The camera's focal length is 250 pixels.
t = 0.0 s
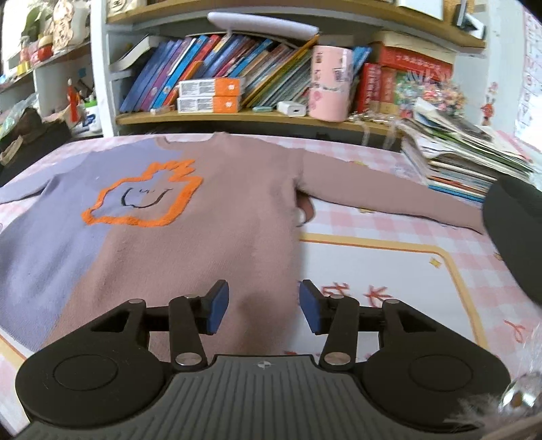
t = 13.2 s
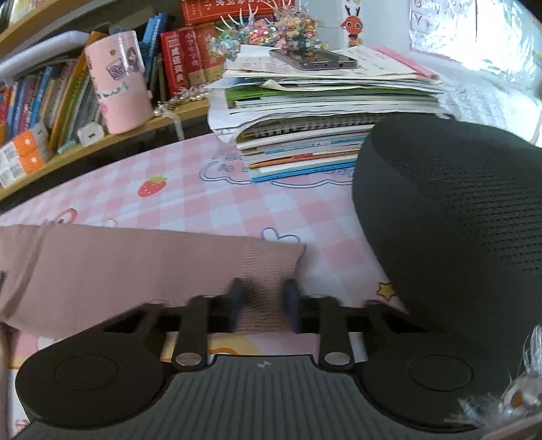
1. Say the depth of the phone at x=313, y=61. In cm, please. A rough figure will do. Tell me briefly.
24 centimetres.
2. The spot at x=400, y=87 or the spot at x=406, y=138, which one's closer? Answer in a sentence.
The spot at x=406, y=138 sits closer.
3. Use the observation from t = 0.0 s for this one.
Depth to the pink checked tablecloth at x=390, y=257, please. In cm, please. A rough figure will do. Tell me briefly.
Estimated at 22 centimetres.
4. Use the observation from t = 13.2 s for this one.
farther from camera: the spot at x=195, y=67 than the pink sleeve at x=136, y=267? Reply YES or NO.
YES.
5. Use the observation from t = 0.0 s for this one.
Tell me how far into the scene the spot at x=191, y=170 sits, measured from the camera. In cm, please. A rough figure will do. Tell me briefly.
35 centimetres or so.
